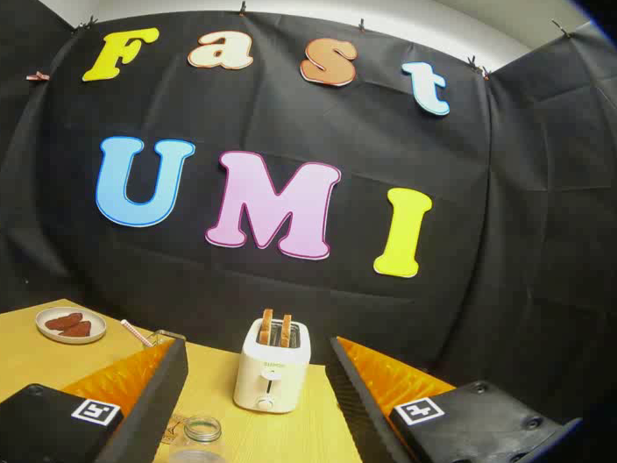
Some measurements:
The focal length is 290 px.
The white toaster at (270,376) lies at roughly 0.42 meters from the camera.
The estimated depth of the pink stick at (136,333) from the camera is 0.45 meters.
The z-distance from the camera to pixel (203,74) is 0.76 meters.
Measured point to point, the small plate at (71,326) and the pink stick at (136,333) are 0.30 meters apart.
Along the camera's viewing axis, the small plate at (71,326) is 0.52 meters out.
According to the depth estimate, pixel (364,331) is 0.79 meters from the camera.
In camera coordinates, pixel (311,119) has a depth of 0.79 meters.
